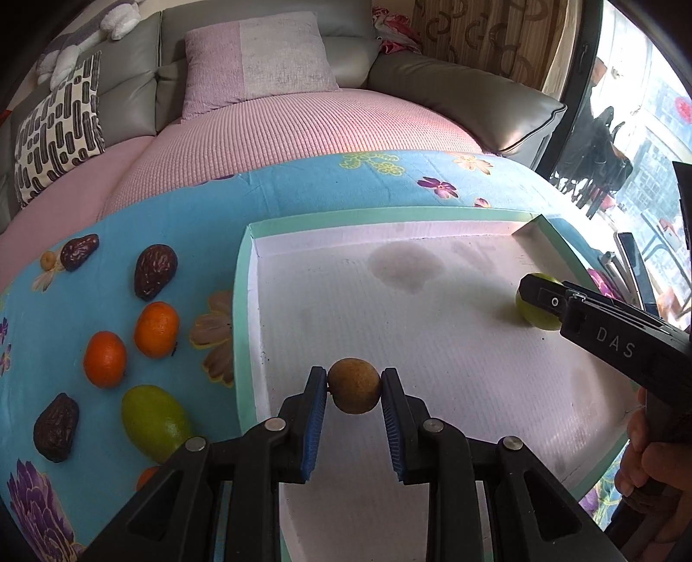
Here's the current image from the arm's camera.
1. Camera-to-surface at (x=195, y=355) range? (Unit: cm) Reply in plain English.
The picture puts the surface at (x=195, y=355) at a depth of 14.5 centimeters.
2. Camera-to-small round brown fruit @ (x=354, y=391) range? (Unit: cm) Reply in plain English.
The picture puts the small round brown fruit @ (x=354, y=391) at a depth of 11.0 centimeters.
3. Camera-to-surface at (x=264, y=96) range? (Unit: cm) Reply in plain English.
The picture puts the surface at (x=264, y=96) at a depth of 46.7 centimeters.
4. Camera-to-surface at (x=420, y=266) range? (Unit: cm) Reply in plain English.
The picture puts the surface at (x=420, y=266) at a depth of 19.5 centimeters.
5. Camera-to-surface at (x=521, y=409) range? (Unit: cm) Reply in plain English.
The picture puts the surface at (x=521, y=409) at a depth of 13.5 centimeters.
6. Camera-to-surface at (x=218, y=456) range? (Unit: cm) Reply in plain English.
The picture puts the surface at (x=218, y=456) at a depth of 6.7 centimeters.
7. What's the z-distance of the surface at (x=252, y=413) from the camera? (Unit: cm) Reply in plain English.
The estimated depth of the surface at (x=252, y=413) from the camera is 10.5 centimeters.
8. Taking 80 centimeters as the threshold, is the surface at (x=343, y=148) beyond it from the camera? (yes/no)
No
